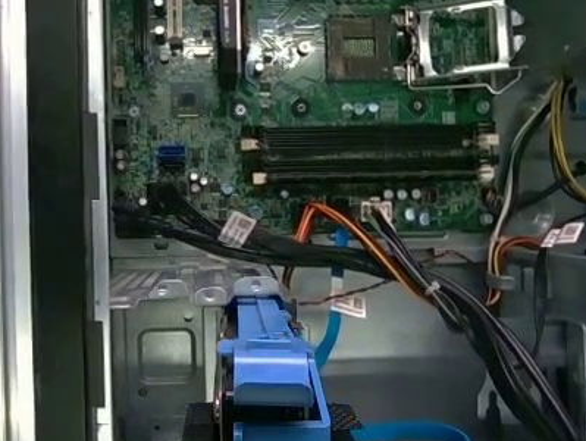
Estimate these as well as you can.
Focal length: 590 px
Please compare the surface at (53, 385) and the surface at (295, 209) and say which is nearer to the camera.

surface at (53, 385)

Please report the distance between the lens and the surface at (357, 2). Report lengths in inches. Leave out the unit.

15.0

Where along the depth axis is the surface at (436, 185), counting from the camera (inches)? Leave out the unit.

15.3

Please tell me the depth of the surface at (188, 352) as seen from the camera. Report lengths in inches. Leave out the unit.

14.9

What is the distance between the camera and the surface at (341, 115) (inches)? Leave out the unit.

15.0

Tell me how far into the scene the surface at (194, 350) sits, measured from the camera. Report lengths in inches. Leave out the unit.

14.9

